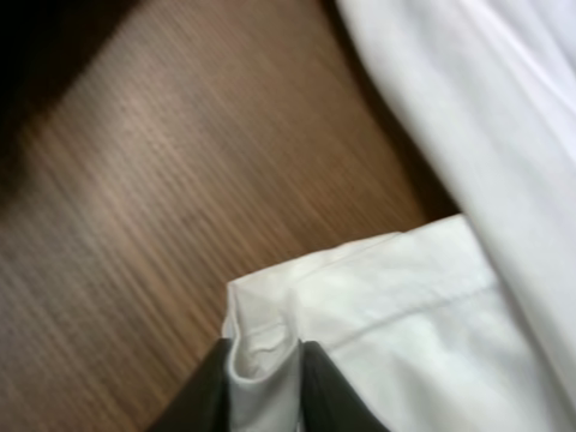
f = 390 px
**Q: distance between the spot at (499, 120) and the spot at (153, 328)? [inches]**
4.6 inches

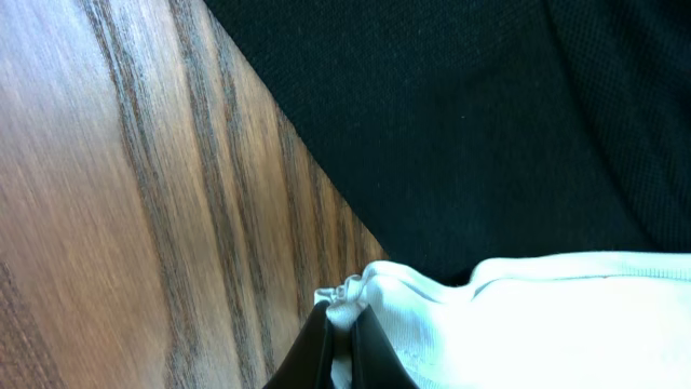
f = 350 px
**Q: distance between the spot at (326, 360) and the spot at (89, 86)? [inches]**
3.2 inches

